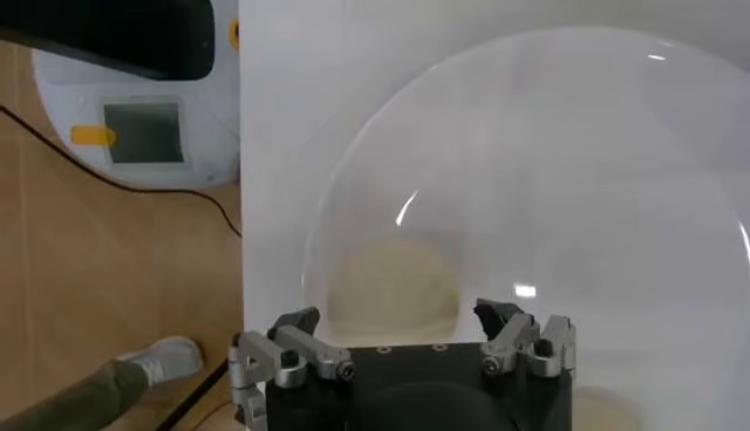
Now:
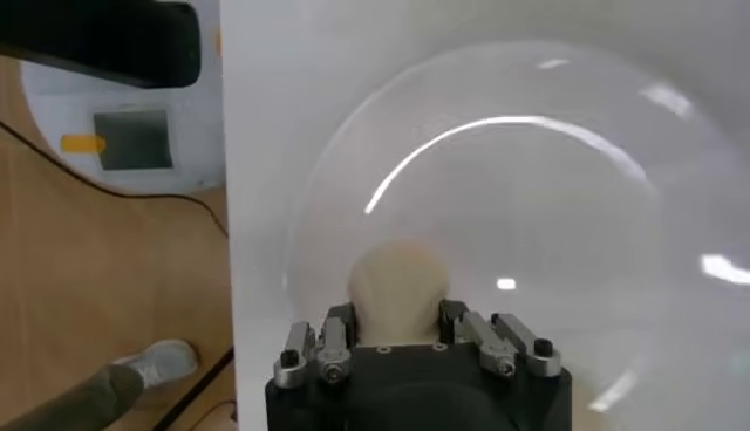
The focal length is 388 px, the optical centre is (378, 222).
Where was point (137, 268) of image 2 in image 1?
[145, 264]
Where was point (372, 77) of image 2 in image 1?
[405, 65]
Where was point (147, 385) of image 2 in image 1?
[151, 383]
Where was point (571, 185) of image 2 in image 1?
[627, 190]
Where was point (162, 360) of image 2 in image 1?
[167, 357]
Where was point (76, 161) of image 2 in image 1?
[86, 153]
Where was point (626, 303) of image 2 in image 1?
[685, 325]
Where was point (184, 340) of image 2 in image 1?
[190, 337]
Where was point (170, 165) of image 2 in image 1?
[181, 159]
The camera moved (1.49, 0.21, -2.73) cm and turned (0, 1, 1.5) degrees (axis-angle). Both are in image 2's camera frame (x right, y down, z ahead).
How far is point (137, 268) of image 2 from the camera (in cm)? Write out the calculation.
Match in image 1: (145, 264)
Lens distortion: small
Corrected for the turn = (145, 264) rotated by (0, -1, -1.5) degrees = (137, 271)
Parallax in y = 271 - 268 = 3 px, too small to triangulate
Estimated depth: about 106.1 cm
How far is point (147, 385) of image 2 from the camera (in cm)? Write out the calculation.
Match in image 1: (151, 383)
Lens distortion: small
Corrected for the turn = (151, 383) rotated by (0, -1, -1.5) degrees = (146, 391)
Parallax in y = 391 - 385 = 6 px, too small to triangulate
Estimated depth: about 104.4 cm
